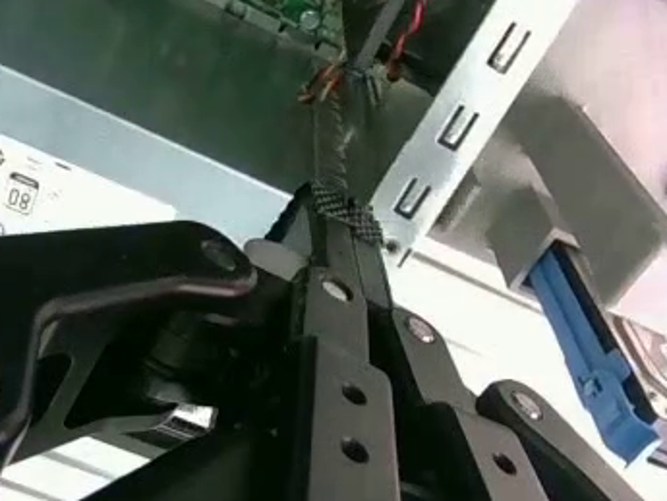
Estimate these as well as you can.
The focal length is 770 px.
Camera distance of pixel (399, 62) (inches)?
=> 7.9 inches from the camera.
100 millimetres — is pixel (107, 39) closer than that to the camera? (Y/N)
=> N.
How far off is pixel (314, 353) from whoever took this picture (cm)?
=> Its depth is about 9.7 centimetres.
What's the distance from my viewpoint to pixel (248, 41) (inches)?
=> Its depth is about 12.3 inches.
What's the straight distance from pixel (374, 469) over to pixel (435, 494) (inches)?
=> Around 0.7 inches, point to point.
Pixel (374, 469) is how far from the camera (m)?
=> About 0.082 metres from the camera.
